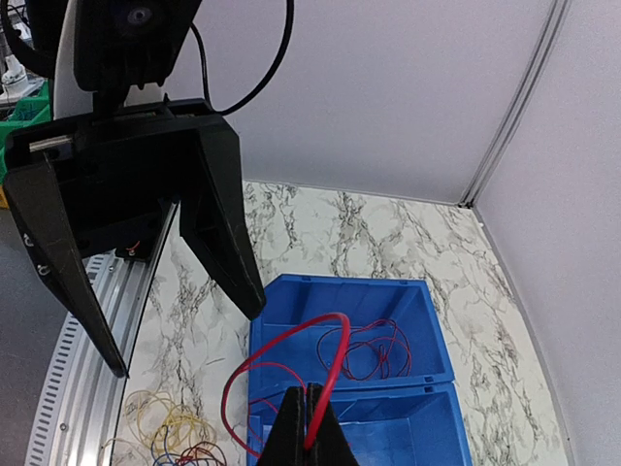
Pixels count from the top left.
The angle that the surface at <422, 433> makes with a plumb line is 1 deg.
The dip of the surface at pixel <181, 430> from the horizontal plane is 0 deg.
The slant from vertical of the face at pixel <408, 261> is 90 deg.
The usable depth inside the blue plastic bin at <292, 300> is 0.112 metres.
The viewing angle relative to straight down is 46 deg.
